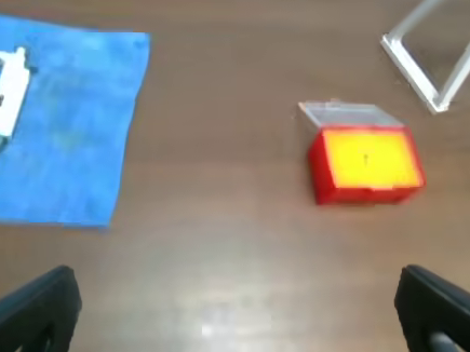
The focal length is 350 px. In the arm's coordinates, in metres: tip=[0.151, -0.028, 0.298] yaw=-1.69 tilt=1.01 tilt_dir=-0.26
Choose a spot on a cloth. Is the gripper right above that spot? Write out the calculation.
Cloth: at (53, 186)
Spot straight below the gripper: (180, 338)
Error right in the picture ≈ -0.165 m
Error up in the picture ≈ 0.151 m
Picture right, in the arm's axes = (cos(yaw), sin(yaw)) = (cos(-1.69), sin(-1.69)) = (-0.119, -0.993)
Picture up, in the arm's axes = (-sin(yaw), cos(yaw)) = (0.993, -0.119)
Move = error right * picture right + error up * picture up = -0.165 * (-0.119, -0.993) + 0.151 * (0.993, -0.119) = (0.170, 0.146) m
Goal = tip + move = (0.151, -0.028) + (0.170, 0.146) = (0.321, 0.118) m
Length of the move = sqrt(0.170^2 + 0.146^2) = 0.224 m
Lined up (within 0.02 m)? 0.224 >= 0.02, so no
